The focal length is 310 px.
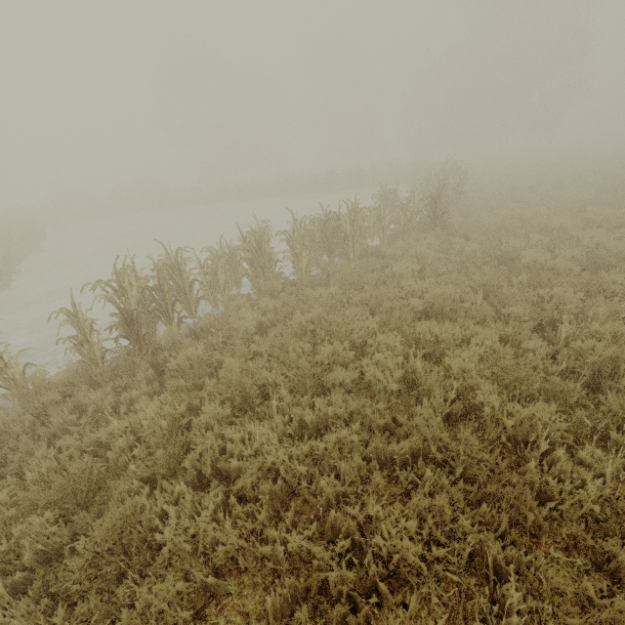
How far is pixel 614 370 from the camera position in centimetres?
409

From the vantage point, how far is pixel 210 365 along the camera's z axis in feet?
18.5

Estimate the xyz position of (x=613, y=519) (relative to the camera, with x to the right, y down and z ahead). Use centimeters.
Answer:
(247, 169, 256)

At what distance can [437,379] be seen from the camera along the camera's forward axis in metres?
4.19

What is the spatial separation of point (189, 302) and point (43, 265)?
14.8m

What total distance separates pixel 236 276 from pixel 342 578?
7743 millimetres

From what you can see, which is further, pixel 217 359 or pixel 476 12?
pixel 476 12

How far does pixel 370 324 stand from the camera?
5.38m

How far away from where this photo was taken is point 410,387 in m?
4.76

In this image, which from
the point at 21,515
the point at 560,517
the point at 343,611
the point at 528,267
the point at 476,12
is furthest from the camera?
the point at 476,12

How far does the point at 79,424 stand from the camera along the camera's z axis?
475 centimetres

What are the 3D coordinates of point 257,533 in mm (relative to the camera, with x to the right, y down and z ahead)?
(-545, 2186, 3088)

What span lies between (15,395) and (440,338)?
6.76 m

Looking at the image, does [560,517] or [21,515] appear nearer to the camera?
[560,517]

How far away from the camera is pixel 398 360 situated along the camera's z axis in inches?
177

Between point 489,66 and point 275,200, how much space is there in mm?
27801

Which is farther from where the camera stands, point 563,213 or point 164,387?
point 563,213

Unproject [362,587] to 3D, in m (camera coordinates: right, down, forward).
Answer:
(0.42, 2.28, 2.59)

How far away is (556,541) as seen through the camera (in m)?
2.80

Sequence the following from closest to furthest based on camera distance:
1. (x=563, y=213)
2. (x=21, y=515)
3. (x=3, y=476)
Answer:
(x=21, y=515), (x=3, y=476), (x=563, y=213)

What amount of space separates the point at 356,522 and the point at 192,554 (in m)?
1.61

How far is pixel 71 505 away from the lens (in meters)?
3.45

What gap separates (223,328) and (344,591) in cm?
505
